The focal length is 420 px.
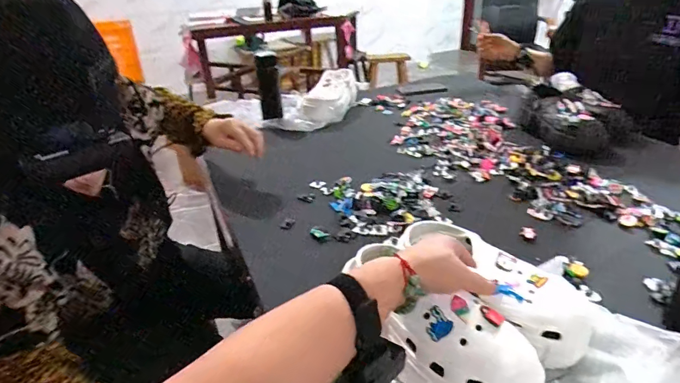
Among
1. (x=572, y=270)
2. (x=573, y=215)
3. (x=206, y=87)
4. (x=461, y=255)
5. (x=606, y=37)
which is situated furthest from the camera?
(x=206, y=87)

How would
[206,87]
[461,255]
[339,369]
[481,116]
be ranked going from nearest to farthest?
[339,369] → [461,255] → [481,116] → [206,87]

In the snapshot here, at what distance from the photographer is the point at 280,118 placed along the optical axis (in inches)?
46.50

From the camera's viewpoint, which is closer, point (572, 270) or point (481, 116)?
point (572, 270)

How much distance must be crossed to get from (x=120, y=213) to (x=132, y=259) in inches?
5.23

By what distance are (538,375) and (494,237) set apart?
323 mm

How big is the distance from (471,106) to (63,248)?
3.400 ft

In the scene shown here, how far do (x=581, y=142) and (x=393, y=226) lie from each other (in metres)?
0.519

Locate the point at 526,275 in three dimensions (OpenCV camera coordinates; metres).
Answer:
(0.225, 0.101, 0.508)

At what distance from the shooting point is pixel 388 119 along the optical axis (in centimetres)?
117.9

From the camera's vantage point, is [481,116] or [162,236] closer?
[162,236]

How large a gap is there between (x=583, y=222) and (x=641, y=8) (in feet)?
2.712

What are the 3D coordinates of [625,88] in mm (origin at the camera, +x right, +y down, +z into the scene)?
(845, -304, 1249)

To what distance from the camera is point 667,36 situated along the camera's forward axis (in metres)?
1.148

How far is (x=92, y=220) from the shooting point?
641 mm

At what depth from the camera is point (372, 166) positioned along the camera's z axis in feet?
3.047

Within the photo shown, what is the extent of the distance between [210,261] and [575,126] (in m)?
0.894

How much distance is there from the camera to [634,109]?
1257 mm

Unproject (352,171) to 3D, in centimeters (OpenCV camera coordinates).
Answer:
(2.6, -4.3, 90.9)

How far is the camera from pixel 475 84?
1.431m

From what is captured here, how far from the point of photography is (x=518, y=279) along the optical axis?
493 mm

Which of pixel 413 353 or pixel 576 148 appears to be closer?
pixel 413 353

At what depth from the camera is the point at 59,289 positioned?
64.2 centimetres
